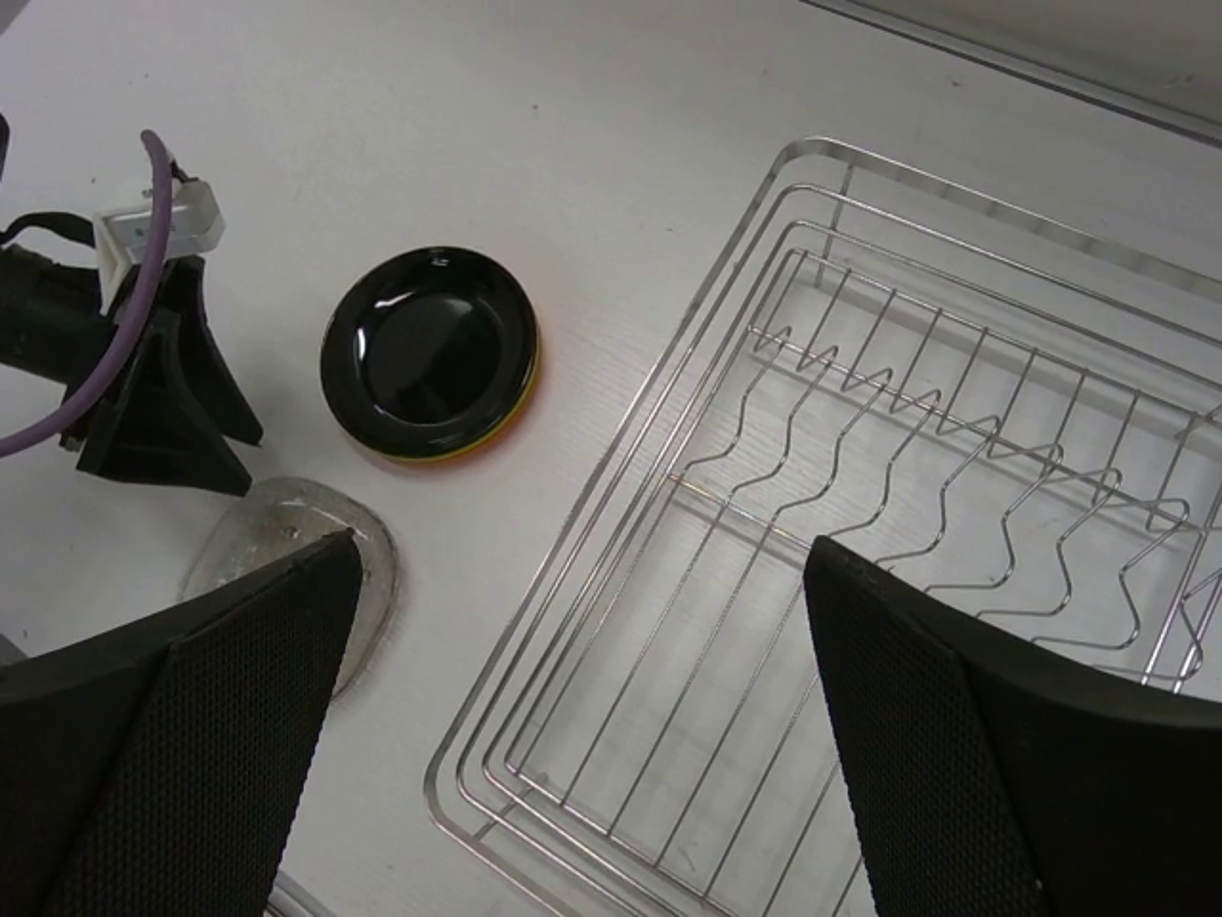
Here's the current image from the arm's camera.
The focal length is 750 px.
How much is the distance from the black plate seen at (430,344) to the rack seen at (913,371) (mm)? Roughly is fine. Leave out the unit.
318
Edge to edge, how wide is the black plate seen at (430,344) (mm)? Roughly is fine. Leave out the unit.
150
